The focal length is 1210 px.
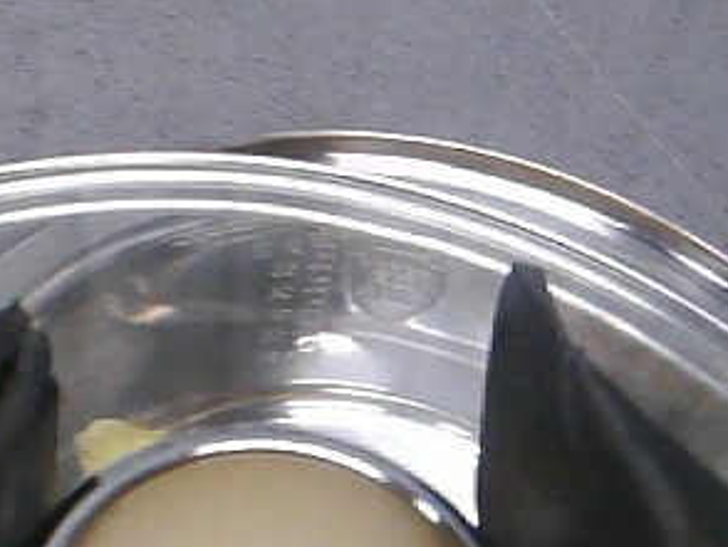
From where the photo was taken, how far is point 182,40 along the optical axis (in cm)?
59.6

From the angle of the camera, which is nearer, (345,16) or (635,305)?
(635,305)

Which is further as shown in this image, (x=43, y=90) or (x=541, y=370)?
(x=43, y=90)

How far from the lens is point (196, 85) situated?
56.9 centimetres

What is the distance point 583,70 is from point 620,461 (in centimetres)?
56.3

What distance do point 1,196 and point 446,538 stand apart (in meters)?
0.120

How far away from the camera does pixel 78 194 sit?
0.204 meters

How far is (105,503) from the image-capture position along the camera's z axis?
10.4cm

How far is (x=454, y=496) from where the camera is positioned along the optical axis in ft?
0.725

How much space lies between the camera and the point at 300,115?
567mm

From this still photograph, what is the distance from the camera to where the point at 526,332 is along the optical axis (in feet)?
0.412

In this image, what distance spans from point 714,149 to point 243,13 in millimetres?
247

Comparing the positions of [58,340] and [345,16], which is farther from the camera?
[345,16]

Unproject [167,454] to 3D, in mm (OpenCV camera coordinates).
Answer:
(-17, 16, 107)

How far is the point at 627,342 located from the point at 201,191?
0.074 meters

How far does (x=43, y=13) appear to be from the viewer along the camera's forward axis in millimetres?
594

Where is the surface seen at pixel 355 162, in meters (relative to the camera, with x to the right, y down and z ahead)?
(-0.002, -0.030, 0.325)

